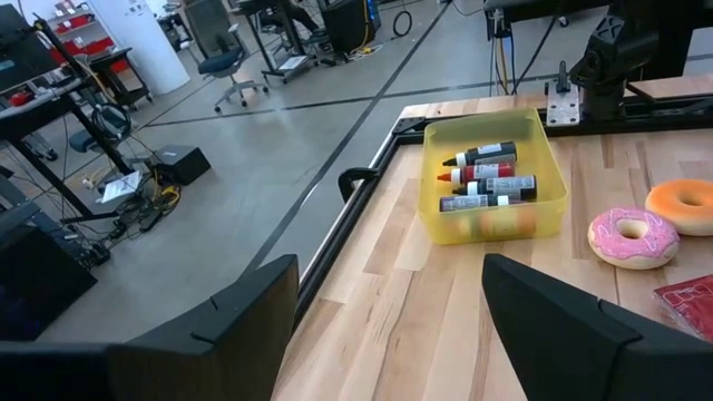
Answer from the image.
Operator: Is the strip of image to the left of the red snack bag seen at (686, 296) narrower than the strip to its right?
Robot: No
Operator: To set a sponge in the same half of the image as the part of the red snack bag seen at (686, 296), should the robot put it in the left or right half?
Robot: Right
